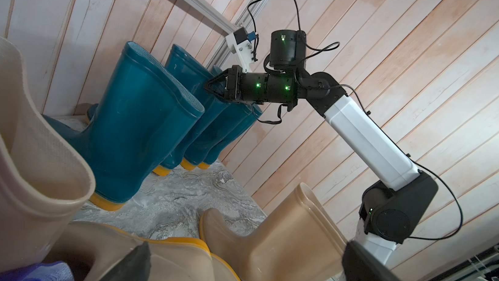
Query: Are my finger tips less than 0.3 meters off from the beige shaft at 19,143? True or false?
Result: true
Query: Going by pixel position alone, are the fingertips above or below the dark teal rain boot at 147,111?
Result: below
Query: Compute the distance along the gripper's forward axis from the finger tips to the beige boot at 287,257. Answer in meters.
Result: 0.185
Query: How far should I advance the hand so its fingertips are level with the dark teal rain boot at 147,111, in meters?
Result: 0.244
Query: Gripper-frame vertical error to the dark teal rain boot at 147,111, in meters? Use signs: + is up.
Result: -0.029
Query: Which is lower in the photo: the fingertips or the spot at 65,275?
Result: the spot at 65,275
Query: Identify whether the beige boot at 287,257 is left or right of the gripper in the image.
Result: right
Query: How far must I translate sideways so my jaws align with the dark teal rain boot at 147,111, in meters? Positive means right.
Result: -0.158
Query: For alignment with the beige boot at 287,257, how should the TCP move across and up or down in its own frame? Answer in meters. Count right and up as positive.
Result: 0.077, -0.279
